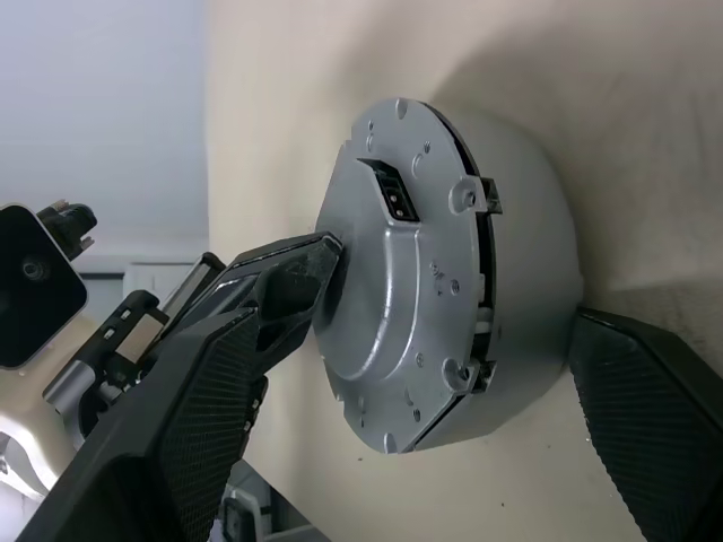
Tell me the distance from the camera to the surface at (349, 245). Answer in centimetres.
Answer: 12.3 cm
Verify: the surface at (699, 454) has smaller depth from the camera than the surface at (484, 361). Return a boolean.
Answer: true
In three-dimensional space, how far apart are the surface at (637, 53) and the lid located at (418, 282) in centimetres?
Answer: 6.2 cm
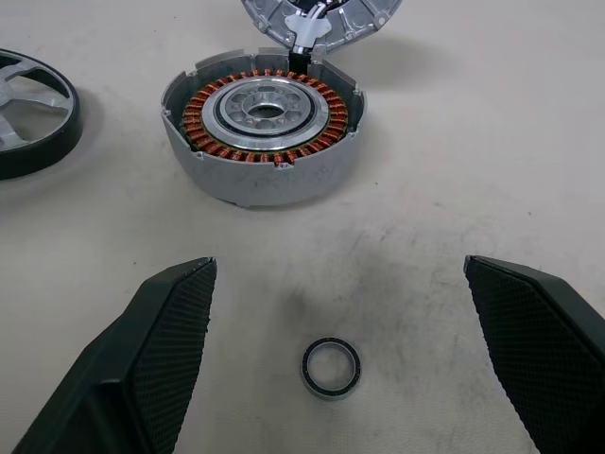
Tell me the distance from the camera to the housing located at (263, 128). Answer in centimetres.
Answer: 16.9 cm
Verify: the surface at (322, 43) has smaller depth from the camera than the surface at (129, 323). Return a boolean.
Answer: false
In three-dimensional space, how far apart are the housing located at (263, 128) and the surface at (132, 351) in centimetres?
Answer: 12.7 cm
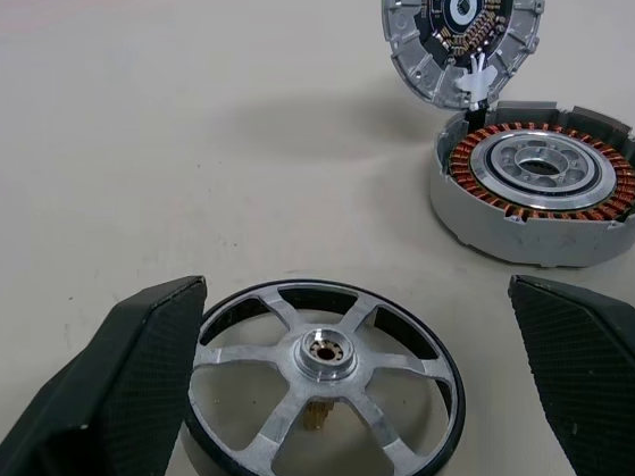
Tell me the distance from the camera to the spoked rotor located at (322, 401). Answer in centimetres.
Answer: 11.7 cm
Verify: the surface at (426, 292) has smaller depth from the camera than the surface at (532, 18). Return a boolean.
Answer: true
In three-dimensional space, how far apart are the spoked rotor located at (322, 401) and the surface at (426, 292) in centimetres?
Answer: 7.6 cm
